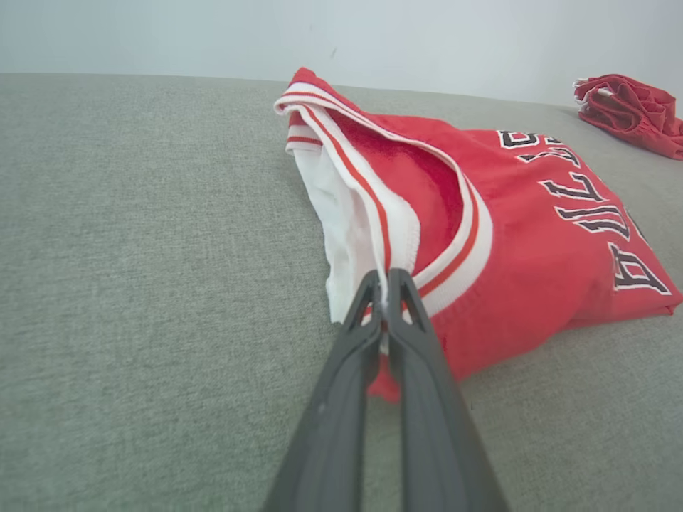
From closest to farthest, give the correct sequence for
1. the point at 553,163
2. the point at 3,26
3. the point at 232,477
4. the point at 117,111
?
the point at 232,477 → the point at 553,163 → the point at 117,111 → the point at 3,26

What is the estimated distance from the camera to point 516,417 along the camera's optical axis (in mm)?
143

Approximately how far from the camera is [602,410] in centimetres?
14.9

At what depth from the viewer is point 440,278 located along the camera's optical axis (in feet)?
0.41

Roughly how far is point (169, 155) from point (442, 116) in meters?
0.26

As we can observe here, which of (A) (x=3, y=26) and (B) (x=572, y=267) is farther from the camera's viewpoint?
(A) (x=3, y=26)

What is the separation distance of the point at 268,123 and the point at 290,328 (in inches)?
7.10

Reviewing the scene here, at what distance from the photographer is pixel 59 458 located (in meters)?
0.12

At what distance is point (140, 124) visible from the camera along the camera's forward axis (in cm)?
24.6

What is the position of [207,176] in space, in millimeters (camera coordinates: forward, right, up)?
(210, -77, 46)

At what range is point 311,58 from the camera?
535 mm

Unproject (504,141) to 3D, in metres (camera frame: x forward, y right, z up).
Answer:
(0.227, 0.112, 0.079)

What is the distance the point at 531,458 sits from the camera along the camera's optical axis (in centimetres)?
13.3

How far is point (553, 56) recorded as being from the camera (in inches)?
25.04

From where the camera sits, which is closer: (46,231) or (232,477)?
(232,477)

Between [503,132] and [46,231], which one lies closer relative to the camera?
[46,231]

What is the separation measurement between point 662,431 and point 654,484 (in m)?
0.03

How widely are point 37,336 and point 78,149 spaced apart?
5.09 inches

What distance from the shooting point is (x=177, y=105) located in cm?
27.9

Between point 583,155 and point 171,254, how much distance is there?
38.2 centimetres

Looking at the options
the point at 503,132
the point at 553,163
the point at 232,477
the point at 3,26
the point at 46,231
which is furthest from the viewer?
the point at 3,26

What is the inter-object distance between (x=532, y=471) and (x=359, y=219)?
0.12 metres

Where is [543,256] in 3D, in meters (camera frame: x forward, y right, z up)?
(0.147, 0.091, 0.000)
